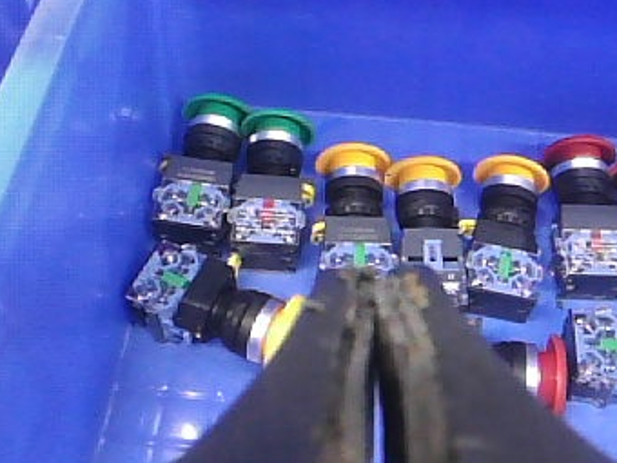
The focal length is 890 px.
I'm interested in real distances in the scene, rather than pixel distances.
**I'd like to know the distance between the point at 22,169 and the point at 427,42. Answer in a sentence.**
Between the point at 22,169 and the point at 427,42, the distance is 0.222 m.

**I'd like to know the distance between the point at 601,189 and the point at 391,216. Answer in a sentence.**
Between the point at 601,189 and the point at 391,216, the distance is 0.106 m.

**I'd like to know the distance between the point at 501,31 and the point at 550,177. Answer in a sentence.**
Between the point at 501,31 and the point at 550,177, the distance is 0.081 m.

